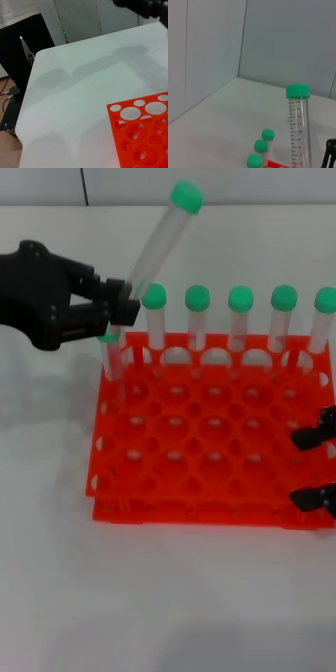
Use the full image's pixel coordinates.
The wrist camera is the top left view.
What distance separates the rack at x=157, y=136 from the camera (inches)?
10.2

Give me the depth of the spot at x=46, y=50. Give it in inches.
28.8

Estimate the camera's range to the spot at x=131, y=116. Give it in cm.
34.1

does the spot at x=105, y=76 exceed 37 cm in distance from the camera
Yes

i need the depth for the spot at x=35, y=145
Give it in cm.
37.7

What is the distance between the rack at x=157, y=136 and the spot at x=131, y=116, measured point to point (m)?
0.085

